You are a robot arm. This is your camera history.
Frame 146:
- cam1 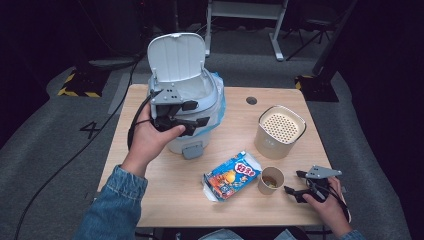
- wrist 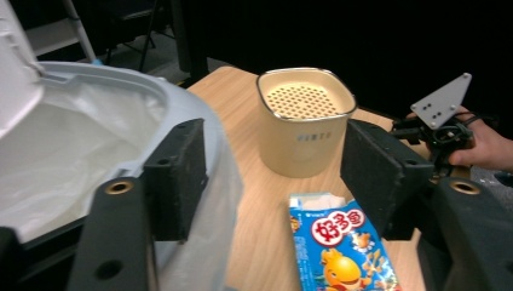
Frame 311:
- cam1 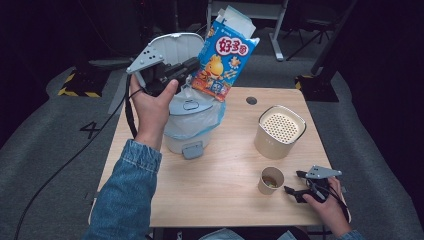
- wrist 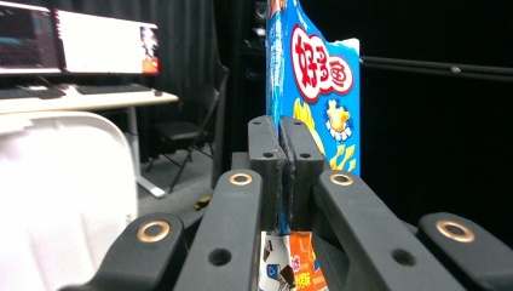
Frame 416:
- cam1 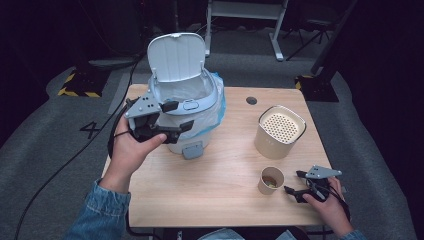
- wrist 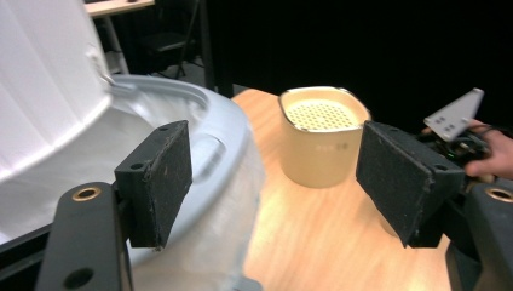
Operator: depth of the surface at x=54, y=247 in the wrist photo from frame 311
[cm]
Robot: Estimated at 18 centimeters.
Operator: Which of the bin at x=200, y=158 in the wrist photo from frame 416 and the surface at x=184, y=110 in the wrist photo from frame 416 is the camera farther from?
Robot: The more distant is the surface at x=184, y=110 in the wrist photo from frame 416.
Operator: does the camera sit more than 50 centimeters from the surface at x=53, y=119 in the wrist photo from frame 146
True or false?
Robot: False.
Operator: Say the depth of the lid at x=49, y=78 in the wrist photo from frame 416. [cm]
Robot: It's 21 centimeters away.
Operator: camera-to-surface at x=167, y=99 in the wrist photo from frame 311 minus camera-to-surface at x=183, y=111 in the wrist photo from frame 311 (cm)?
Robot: Something like -69 centimeters.
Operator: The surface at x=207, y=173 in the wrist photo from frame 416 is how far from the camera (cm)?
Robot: Looks like 15 centimeters.
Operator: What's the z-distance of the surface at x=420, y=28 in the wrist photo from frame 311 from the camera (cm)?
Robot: 81 centimeters, roughly.
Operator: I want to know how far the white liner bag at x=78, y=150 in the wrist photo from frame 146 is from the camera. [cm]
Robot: 24 centimeters or so.
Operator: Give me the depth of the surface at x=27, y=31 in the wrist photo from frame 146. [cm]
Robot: 160 centimeters from the camera.
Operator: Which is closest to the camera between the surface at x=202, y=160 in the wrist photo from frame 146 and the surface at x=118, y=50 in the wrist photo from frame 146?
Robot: I'd say the surface at x=202, y=160 in the wrist photo from frame 146.
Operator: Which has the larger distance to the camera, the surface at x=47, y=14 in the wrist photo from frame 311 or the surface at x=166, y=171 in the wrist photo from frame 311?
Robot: The surface at x=166, y=171 in the wrist photo from frame 311 sits farther back.
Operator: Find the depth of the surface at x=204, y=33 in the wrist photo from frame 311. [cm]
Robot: Its depth is about 234 centimeters.
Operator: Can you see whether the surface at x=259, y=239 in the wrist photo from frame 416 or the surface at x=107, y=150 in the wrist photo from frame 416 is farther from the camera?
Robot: The surface at x=259, y=239 in the wrist photo from frame 416 is the more distant one.
